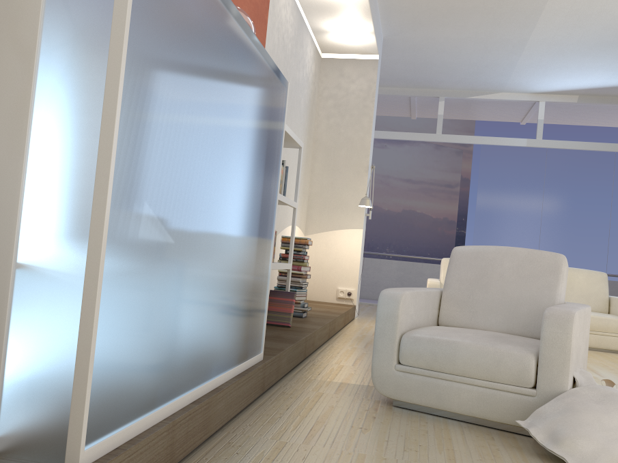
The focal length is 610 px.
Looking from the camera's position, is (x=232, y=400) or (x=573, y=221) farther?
(x=573, y=221)

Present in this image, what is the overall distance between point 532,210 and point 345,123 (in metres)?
3.80

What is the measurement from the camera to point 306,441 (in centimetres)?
228

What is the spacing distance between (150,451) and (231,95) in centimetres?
123

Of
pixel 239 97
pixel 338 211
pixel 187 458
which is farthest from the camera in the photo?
pixel 338 211

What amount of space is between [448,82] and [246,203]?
25.0 feet

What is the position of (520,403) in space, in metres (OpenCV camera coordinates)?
(0.93, 0.76, 2.67)

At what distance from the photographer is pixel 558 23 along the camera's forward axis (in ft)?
22.6

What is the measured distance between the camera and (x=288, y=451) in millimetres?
2150

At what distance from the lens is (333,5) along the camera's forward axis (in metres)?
6.10

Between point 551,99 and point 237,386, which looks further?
point 551,99

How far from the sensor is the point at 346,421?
8.58 ft

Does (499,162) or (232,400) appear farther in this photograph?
(499,162)

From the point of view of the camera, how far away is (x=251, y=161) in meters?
2.52

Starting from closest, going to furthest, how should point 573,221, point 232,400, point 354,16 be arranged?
point 232,400, point 354,16, point 573,221

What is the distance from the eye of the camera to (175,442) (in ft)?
6.10

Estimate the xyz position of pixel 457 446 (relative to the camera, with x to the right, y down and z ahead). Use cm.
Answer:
(59, 86, 240)

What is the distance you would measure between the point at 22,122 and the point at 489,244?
8.90 metres

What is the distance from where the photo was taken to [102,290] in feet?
4.59

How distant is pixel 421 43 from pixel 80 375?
7348mm

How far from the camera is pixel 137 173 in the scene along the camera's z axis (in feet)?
5.01

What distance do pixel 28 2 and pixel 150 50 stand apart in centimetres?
30

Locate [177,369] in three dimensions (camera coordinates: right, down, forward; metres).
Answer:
(-0.41, 0.44, 1.91)
